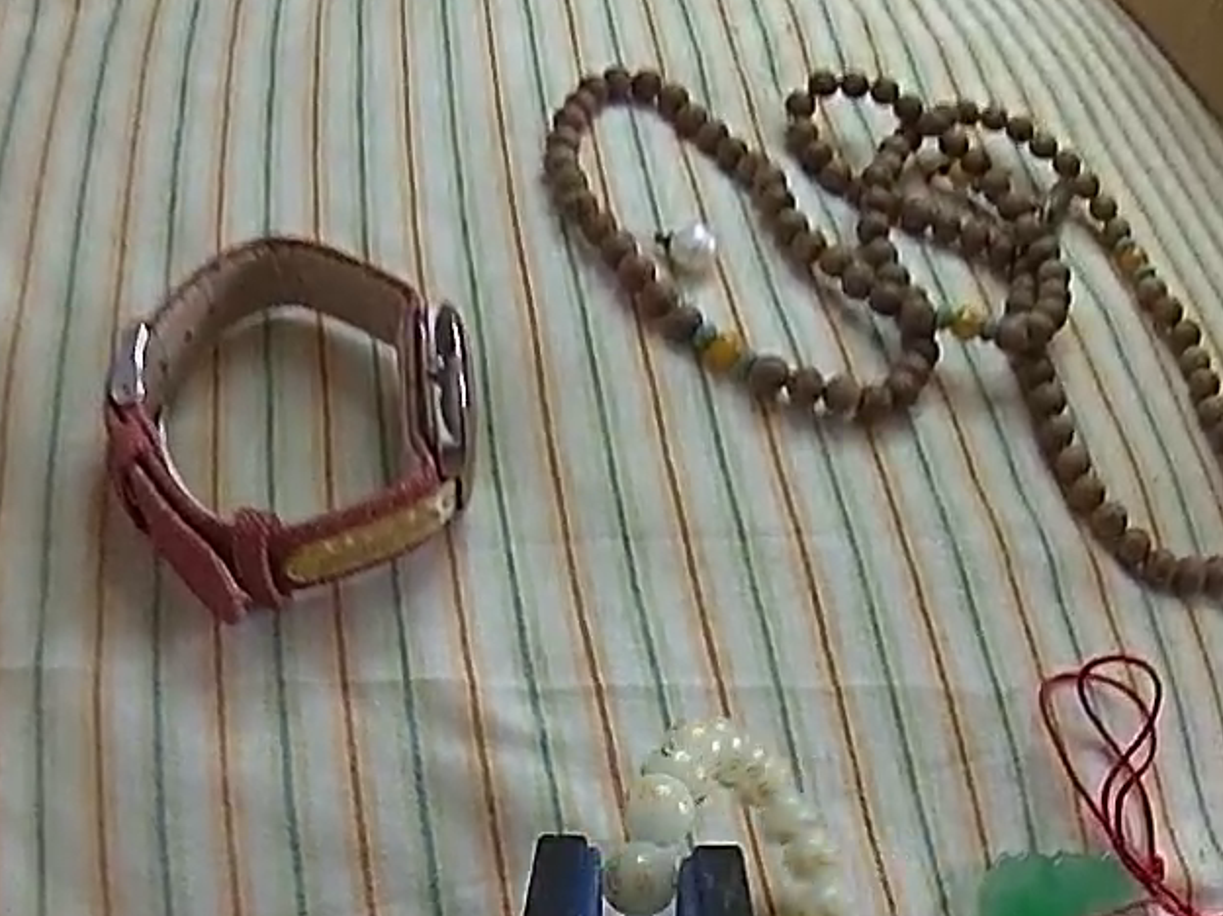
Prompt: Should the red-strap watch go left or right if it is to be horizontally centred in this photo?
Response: right

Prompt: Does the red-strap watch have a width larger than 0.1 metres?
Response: no

